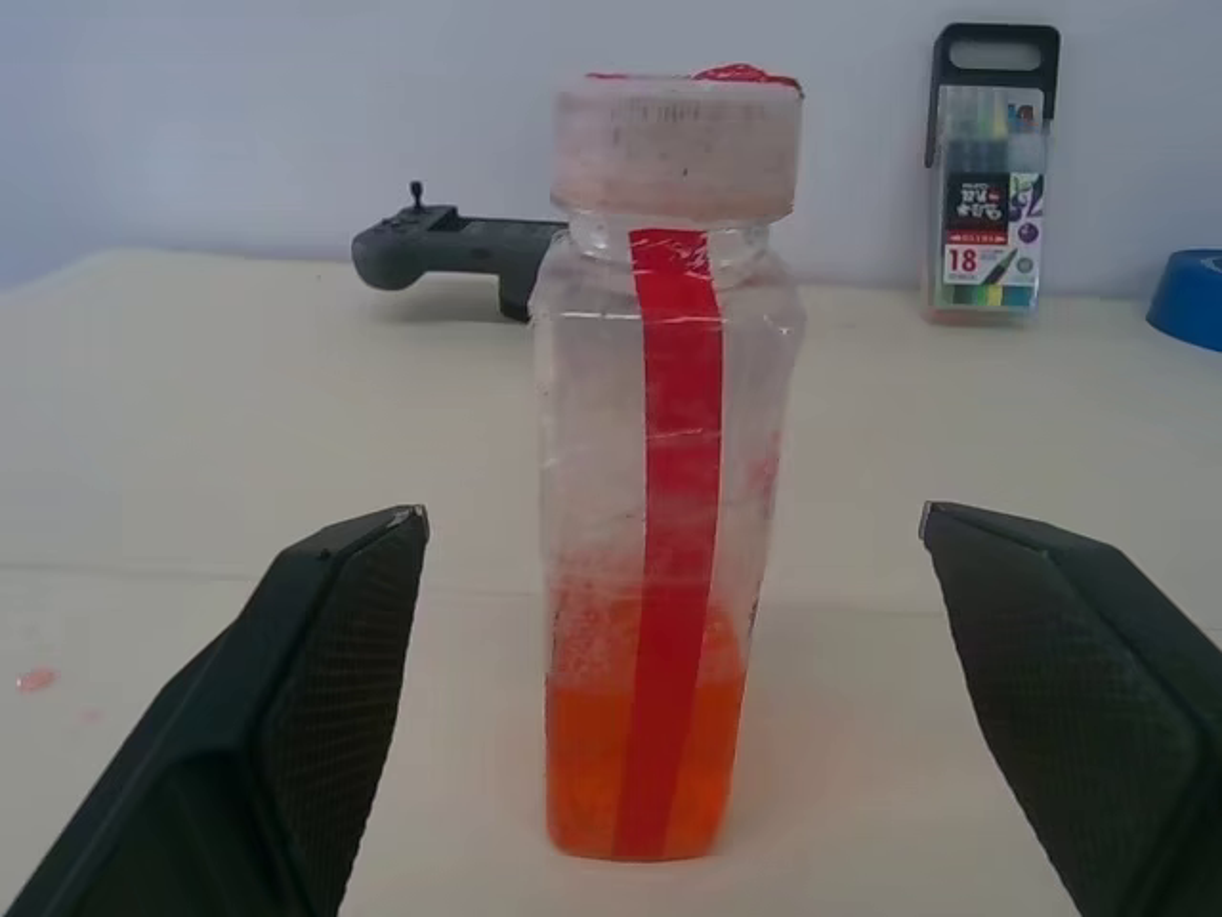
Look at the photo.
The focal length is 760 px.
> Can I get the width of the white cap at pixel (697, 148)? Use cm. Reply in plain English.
Edge to edge, the white cap at pixel (697, 148) spans 1.9 centimetres.
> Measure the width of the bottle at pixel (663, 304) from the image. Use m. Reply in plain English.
To fit around the bottle at pixel (663, 304), the fingers should spread 0.039 metres.
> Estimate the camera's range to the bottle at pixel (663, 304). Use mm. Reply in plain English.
From where the picture was taken, the bottle at pixel (663, 304) is about 113 millimetres away.
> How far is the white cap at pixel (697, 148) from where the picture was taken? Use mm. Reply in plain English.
In camera coordinates, the white cap at pixel (697, 148) has a depth of 108 millimetres.
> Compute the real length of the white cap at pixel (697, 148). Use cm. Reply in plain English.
The longest visible dimension of the white cap at pixel (697, 148) is 3.6 centimetres.
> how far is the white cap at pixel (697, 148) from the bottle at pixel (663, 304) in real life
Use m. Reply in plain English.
A string stretched from the bottle at pixel (663, 304) to the white cap at pixel (697, 148) would measure 0.023 metres.
